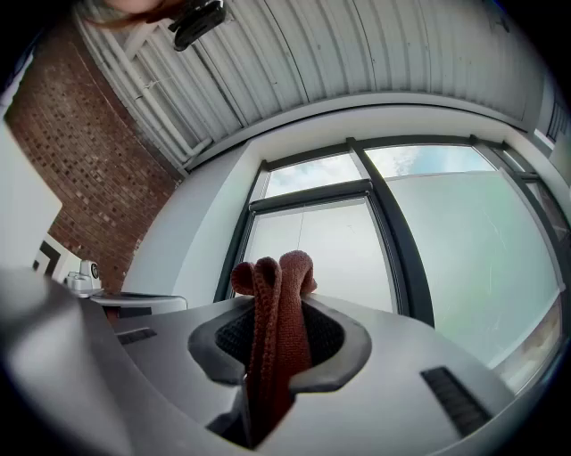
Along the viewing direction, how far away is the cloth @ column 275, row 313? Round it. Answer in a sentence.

The depth is 0.07 metres.

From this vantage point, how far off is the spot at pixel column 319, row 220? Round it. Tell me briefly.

0.84 metres.

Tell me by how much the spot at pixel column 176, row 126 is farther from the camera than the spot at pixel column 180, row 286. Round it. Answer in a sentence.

It's 0.86 metres farther away.

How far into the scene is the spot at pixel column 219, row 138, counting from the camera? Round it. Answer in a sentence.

I'd say 1.55 metres.

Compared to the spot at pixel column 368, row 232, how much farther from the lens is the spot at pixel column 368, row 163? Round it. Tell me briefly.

Just about 0.14 metres.

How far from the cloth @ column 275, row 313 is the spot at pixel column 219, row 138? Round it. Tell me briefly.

Looks like 2.10 metres.

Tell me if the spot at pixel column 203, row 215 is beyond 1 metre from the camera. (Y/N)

N

